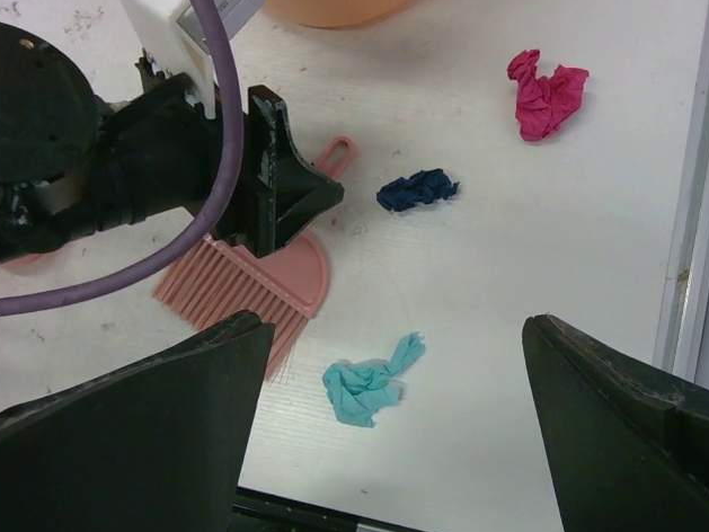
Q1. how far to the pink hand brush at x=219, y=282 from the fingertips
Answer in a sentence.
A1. That's about 11.0 inches.

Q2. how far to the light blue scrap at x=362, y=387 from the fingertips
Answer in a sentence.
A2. That's about 9.1 inches.

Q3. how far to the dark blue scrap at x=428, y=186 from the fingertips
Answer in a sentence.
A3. That's about 9.2 inches.

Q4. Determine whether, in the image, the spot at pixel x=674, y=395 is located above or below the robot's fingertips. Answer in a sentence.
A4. The spot at pixel x=674, y=395 appears below the robot's fingertips in the image.

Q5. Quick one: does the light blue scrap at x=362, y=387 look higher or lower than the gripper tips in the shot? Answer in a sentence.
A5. The light blue scrap at x=362, y=387 is lower in the shot.

